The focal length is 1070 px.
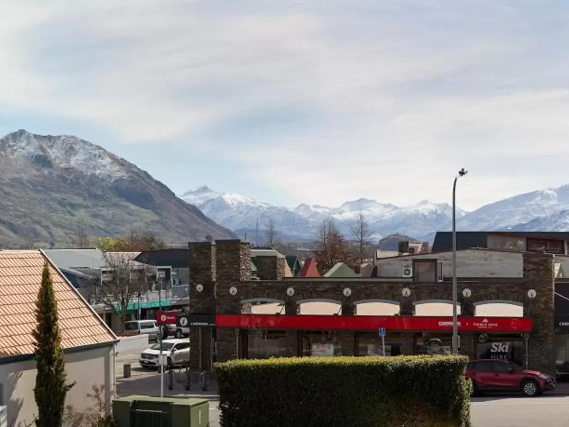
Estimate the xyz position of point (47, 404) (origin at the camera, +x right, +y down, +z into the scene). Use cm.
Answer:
(-585, 472, 2653)

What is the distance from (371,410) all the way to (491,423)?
20.5 feet

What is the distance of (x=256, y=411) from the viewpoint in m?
26.6

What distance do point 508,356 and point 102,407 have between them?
1967 cm

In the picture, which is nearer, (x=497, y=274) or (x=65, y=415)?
(x=65, y=415)

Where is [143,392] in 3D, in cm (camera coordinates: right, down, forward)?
(-556, 707, 4248)

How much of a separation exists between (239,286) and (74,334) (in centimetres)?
1589

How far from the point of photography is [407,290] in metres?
42.9

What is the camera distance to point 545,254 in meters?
41.8

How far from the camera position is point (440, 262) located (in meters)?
55.0

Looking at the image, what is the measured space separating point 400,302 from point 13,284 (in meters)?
17.4

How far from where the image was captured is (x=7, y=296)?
30048 mm

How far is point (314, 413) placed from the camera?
87.5 ft

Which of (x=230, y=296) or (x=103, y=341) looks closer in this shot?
(x=103, y=341)

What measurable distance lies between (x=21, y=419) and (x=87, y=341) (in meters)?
3.16

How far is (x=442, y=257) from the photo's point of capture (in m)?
56.2

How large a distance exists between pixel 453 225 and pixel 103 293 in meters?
45.0

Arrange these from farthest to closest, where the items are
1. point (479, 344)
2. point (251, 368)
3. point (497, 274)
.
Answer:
point (497, 274) → point (479, 344) → point (251, 368)

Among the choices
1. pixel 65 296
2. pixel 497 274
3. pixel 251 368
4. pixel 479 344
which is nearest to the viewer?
pixel 251 368

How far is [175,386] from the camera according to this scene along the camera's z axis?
43791 millimetres

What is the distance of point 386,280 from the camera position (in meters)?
44.2

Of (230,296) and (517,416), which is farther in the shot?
(230,296)

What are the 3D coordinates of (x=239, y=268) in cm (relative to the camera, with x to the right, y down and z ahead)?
(-189, 228, 4488)
